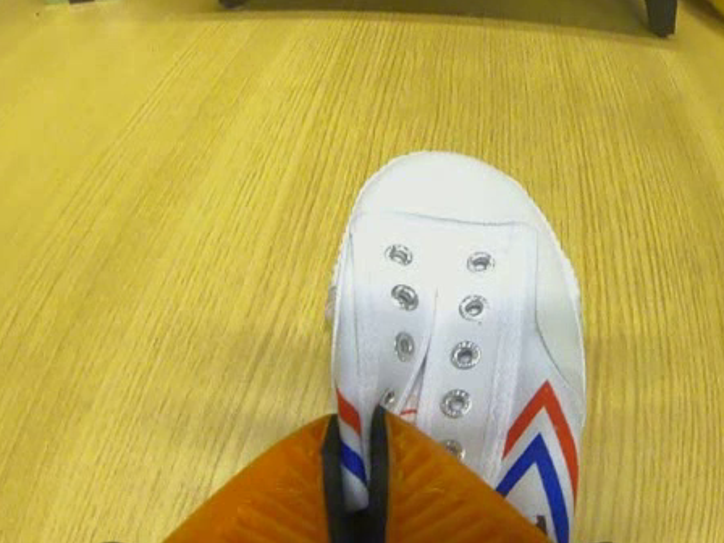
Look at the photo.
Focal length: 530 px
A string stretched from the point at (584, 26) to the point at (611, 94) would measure 3.3 inches.
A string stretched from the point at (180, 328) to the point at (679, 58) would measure 13.9 inches.
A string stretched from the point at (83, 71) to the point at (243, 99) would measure 5.8 inches.
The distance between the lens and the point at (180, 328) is 8.4 inches.
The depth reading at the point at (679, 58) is 11.1 inches.
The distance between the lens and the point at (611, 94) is 10.5 inches.
